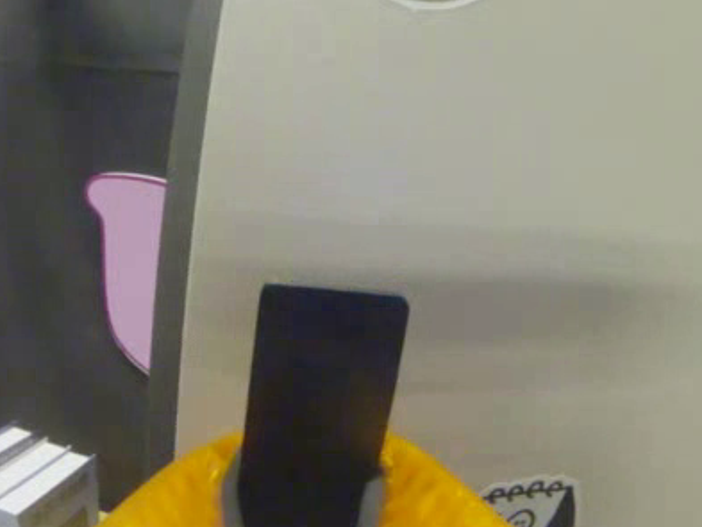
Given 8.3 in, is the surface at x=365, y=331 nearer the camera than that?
yes
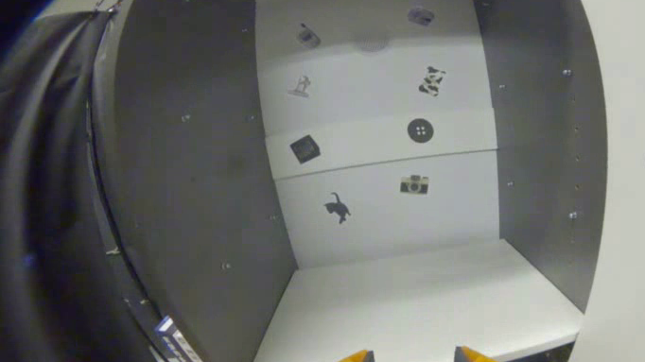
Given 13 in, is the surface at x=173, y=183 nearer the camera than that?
yes
